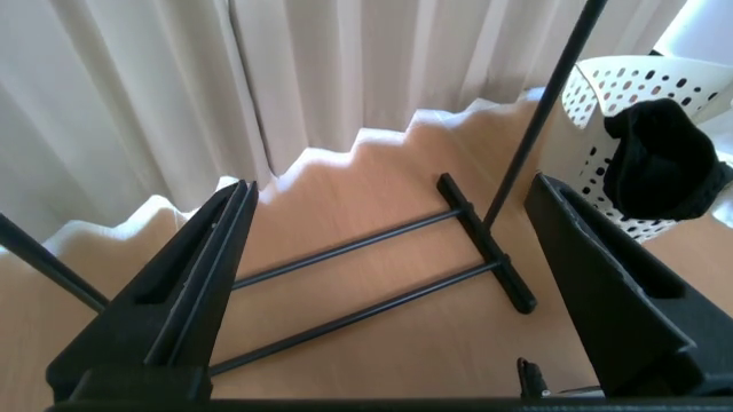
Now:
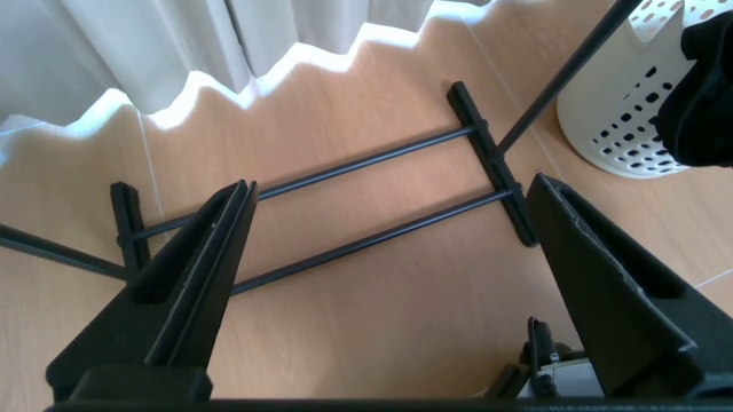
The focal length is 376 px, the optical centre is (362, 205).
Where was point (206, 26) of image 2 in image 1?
[237, 137]
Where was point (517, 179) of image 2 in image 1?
[504, 250]
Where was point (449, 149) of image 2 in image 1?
[441, 229]
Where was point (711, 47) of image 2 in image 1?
[625, 126]
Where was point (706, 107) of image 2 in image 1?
[637, 172]
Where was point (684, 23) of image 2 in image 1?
[603, 113]
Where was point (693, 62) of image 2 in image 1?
[618, 140]
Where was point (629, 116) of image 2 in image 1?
[588, 189]
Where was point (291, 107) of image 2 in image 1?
[303, 199]
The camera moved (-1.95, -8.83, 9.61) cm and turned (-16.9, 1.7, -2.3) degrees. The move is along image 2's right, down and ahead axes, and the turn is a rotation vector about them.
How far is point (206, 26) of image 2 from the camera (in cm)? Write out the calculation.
In image 1: (237, 137)
Lens distortion: small
Corrected for the turn = (237, 137) rotated by (16.9, -1.7, 2.3) degrees = (216, 5)
Disparity in y = 5 − 26 = -21 px
Pixels from centre = 5 − 205 = -200 px
Depth = (focal length × move down − pixels from centre × move ahead) ÷ disparity = (376 × (-8.83) − (-200) × 9.61) ÷ (-21) = (-3320.08 − (-1922)) ÷ (-21) = -1398.08 ÷ (-21) = 66.6 cm
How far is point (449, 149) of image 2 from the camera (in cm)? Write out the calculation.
In image 1: (441, 229)
Lens distortion: small
Corrected for the turn = (441, 229) rotated by (16.9, -1.7, 2.3) degrees = (432, 120)
Disparity in y = 120 − 149 = -29 px
Pixels from centre = 120 − 205 = -85 px
Depth = (focal length × move down − pixels from centre × move ahead) ÷ disparity = (376 × (-8.83) − (-85) × 9.61) ÷ (-29) = (-3320.08 − (-816.85)) ÷ (-29) = -2503.23 ÷ (-29) = 86.3 cm
